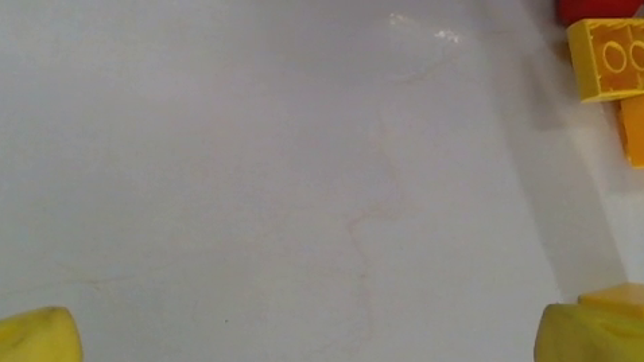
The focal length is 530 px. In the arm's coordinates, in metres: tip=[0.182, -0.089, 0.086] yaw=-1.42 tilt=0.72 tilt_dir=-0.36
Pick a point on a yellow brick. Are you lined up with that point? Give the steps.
Yellow brick: pixel (625, 57)
Spot straight below the gripper: (208, 287)
Error right in the image ≈ 0.168 m
Error up in the image ≈ 0.085 m
Image right, in the arm's axes = (cos(yaw), sin(yaw)) = (cos(-1.42), sin(-1.42)) = (0.150, -0.989)
Image up, in the arm's axes = (-sin(yaw), cos(yaw)) = (0.989, 0.150)
Move = error right * image right + error up * image up = 0.168 * (0.150, -0.989) + 0.085 * (0.989, 0.150) = (0.109, -0.153) m
New position = tip + move = (0.182, -0.089) + (0.109, -0.153) = (0.291, -0.242) m
Distance to move = sqrt(0.109^2 + (-0.153)^2) = 0.188 m
Lined up (within 0.02 m)? 0.188 >= 0.02, so no
